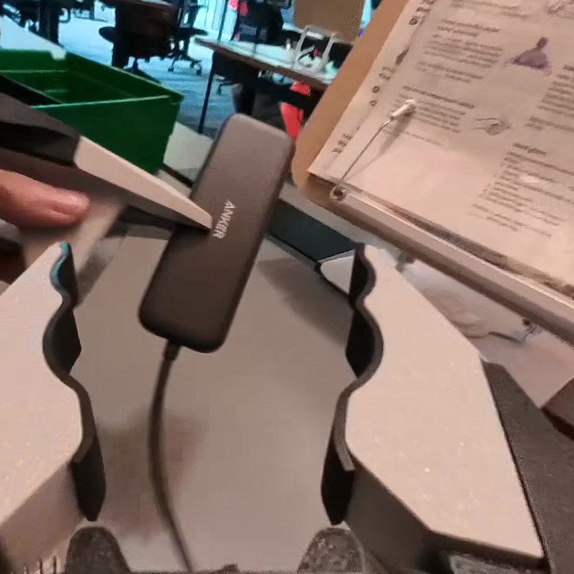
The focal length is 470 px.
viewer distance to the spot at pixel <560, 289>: 33.8 centimetres
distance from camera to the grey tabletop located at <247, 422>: 29.9 centimetres
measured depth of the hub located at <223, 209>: 21.6 centimetres
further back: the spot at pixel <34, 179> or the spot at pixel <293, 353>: The spot at pixel <293, 353>
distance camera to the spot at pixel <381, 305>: 10.7 centimetres
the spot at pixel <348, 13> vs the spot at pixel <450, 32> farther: The spot at pixel <348, 13>
